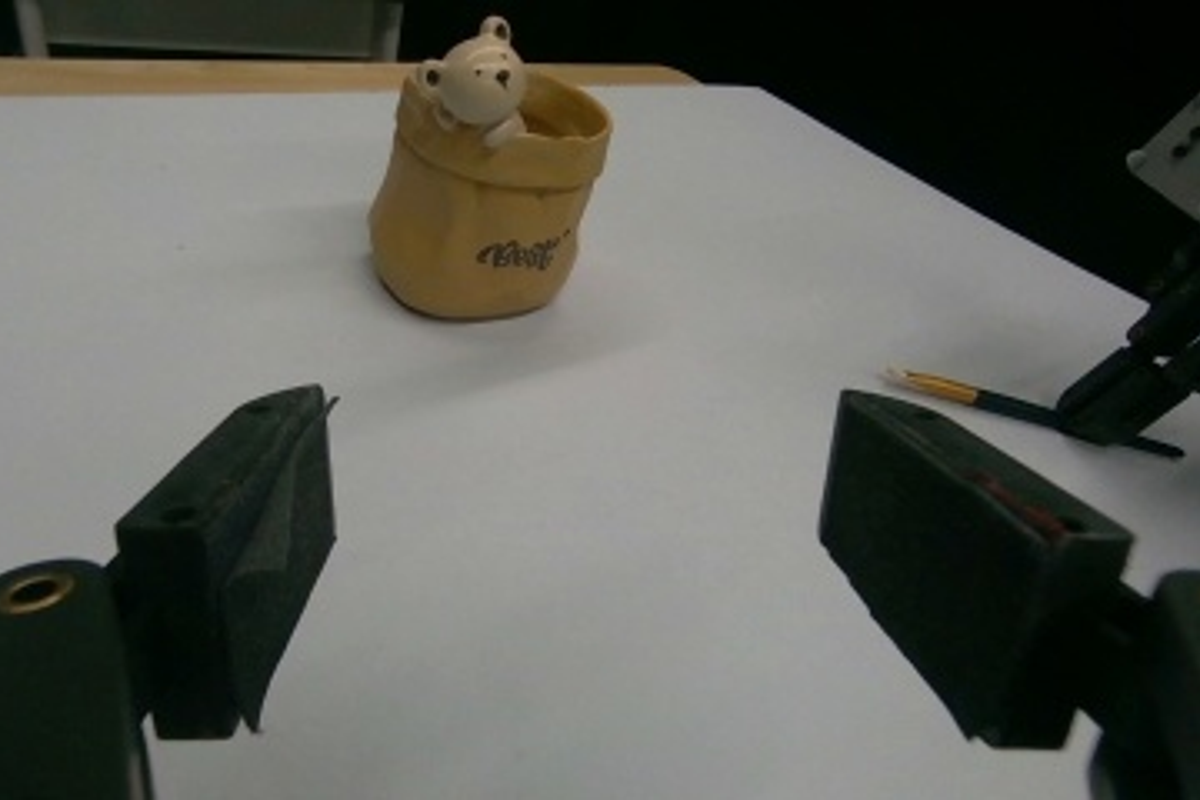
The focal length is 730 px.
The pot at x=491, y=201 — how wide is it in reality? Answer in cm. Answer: 7.5
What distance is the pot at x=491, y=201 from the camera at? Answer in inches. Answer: 9.9
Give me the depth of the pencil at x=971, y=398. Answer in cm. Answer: 32.8
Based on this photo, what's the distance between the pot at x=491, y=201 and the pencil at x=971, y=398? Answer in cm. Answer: 24.0
